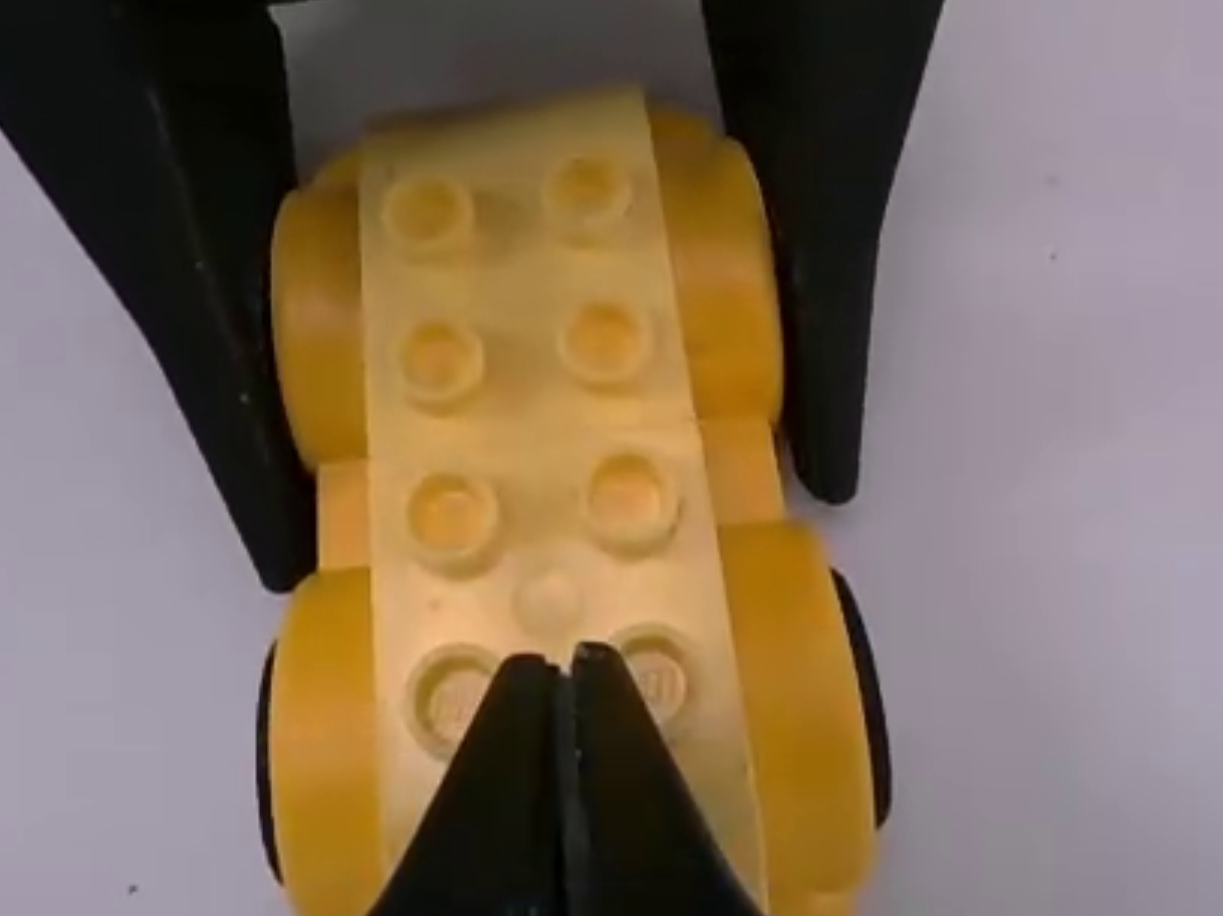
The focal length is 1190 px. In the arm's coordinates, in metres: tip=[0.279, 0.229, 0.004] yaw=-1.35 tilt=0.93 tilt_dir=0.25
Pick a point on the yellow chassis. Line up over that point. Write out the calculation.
Yellow chassis: pixel (522, 345)
Spot straight below the gripper: (583, 768)
Gap right in the image: about -0.004 m
Gap up in the image: about 0.035 m
Image right, in the arm's axes = (cos(yaw), sin(yaw)) = (cos(-1.35), sin(-1.35)) = (0.219, -0.976)
Image up, in the arm's axes = (-sin(yaw), cos(yaw)) = (0.976, 0.219)
Move = gap right * image right + gap up * image up = -0.004 * (0.219, -0.976) + 0.035 * (0.976, 0.219) = (0.033, 0.012) m
Target = tip + move = (0.279, 0.229) + (0.033, 0.012) = (0.312, 0.241) m
Length of the move = sqrt(0.033^2 + 0.012^2) = 0.035 m
Lined up before the move (within 0.02 m)? 0.035 >= 0.02, so no
